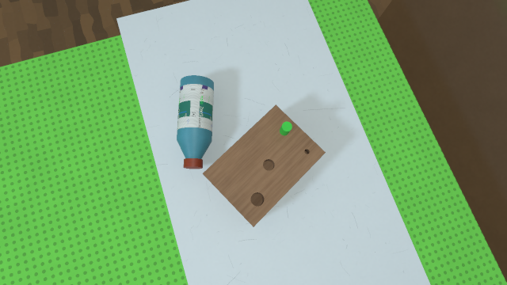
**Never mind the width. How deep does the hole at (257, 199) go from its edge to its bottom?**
About 1 inch

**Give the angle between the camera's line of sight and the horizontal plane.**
About 77°

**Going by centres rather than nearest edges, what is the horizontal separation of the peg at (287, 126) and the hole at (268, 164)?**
About 2 inches

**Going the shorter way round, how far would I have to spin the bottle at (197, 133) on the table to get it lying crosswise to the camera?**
About 90°

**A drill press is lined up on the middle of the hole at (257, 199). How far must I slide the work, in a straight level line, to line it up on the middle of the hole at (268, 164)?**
About 2 inches

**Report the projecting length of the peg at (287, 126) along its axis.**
About 1 inch

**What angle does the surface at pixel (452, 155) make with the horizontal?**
About 90°

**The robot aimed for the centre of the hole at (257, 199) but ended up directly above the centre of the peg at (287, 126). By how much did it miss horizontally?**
About 4 inches

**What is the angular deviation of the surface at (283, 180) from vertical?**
About 90°

